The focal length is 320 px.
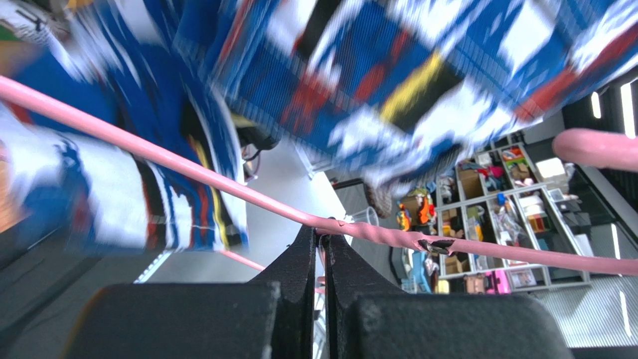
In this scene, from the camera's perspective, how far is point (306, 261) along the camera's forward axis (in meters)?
0.093

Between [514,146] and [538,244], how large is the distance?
192.3 cm

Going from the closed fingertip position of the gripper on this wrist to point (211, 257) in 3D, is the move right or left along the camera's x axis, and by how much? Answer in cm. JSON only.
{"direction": "left", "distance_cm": 20.4}

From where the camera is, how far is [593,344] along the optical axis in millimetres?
3205

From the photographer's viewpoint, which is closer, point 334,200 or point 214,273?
point 214,273

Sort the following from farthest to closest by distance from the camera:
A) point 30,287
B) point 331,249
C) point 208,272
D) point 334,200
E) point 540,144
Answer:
point 540,144
point 334,200
point 208,272
point 30,287
point 331,249

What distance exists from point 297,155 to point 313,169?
0.261 ft

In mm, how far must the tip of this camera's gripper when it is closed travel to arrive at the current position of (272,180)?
684

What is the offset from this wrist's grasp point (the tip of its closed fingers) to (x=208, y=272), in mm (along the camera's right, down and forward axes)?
(-204, 141, 423)

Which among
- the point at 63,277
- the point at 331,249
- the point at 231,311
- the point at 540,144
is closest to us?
the point at 231,311

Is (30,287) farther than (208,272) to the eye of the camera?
No

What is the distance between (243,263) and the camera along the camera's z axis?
65.6cm

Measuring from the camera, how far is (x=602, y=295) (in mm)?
3527

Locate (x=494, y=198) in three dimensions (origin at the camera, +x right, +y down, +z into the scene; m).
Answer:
(2.462, 0.224, 4.642)

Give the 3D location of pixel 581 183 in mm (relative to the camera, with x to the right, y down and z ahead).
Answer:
(3611, 8, 4471)

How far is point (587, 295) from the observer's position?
3584mm

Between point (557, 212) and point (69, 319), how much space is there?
16.652 feet

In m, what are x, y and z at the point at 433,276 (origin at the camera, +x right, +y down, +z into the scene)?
(1.410, 1.198, 4.122)

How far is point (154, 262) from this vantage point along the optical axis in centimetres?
49.2

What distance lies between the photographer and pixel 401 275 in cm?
381.2

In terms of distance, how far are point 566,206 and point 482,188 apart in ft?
3.535

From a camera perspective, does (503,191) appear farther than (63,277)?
Yes

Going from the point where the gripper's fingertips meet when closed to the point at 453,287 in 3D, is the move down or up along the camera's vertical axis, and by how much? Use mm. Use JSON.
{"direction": "down", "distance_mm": 1295}

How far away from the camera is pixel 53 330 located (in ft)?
1.200

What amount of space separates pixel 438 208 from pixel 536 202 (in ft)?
4.232

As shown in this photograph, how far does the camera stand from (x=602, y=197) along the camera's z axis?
13.745 ft

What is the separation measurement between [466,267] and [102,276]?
438.5 cm
